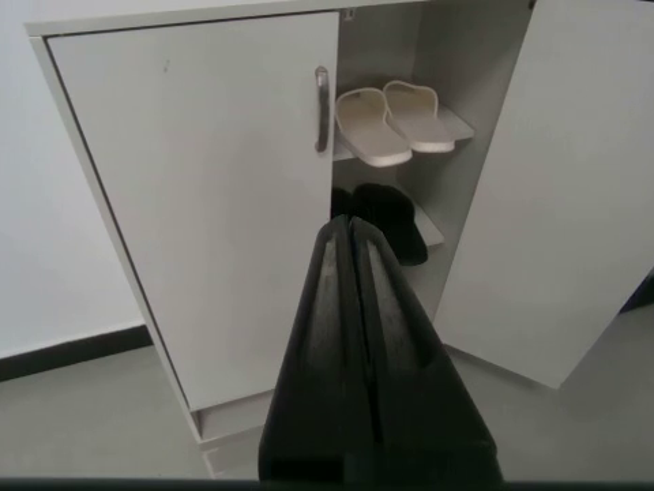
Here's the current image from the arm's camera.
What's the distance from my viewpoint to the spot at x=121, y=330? 105.6 centimeters
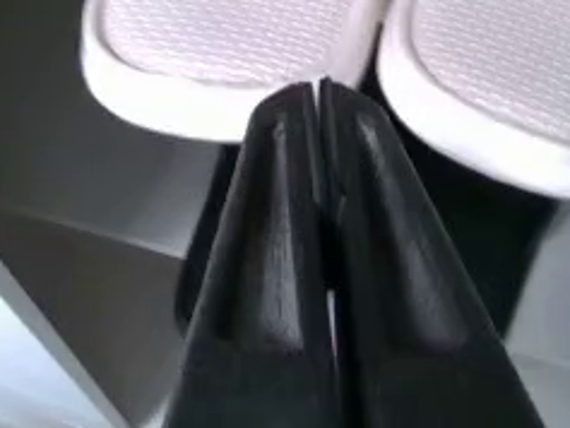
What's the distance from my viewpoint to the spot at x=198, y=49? 19.8 centimeters
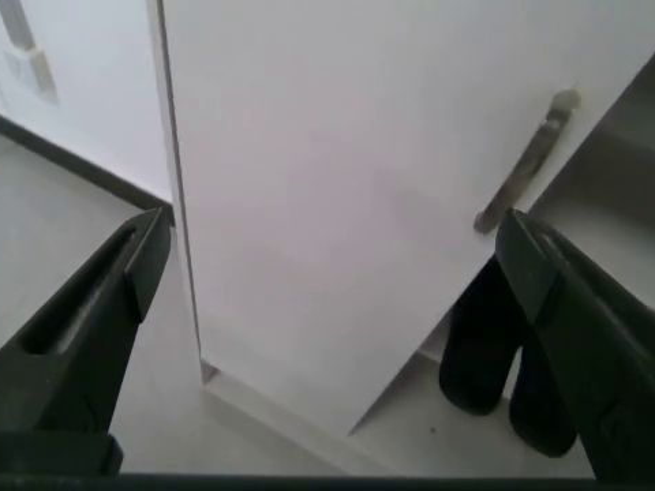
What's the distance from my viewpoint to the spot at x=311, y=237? 40.1 centimeters
